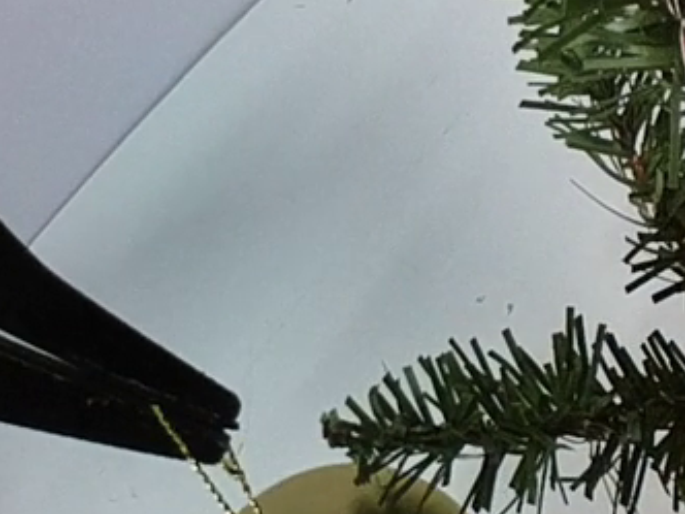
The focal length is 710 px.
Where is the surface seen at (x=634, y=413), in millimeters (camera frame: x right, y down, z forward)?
(53, 28, 120)

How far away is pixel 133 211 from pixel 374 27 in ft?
0.75

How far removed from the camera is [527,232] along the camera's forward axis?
384 millimetres

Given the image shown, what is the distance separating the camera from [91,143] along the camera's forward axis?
0.54 m

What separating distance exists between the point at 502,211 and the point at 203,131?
0.815 feet

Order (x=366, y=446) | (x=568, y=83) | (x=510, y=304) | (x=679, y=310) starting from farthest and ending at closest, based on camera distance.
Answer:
(x=510, y=304) → (x=679, y=310) → (x=568, y=83) → (x=366, y=446)

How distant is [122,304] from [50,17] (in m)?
0.22

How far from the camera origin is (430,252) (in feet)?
1.31

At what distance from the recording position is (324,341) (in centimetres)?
39.4

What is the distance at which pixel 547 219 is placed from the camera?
0.38 metres

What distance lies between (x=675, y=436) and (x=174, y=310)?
366mm

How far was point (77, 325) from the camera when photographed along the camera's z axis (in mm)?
83

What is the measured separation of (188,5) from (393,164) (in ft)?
0.81

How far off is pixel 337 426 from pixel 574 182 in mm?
317

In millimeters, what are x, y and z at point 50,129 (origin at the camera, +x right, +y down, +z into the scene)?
(-225, -99, 510)

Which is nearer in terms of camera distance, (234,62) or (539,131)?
(539,131)

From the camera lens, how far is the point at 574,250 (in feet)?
1.20

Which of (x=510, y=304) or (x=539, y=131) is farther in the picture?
(x=539, y=131)

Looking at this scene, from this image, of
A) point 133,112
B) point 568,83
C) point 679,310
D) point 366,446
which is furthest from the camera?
point 133,112

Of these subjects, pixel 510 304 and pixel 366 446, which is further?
pixel 510 304

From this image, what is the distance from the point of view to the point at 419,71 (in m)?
0.48

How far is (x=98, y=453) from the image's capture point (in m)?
0.41

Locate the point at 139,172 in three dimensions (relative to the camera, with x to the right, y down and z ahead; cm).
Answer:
(-15.7, -6.6, 53.3)
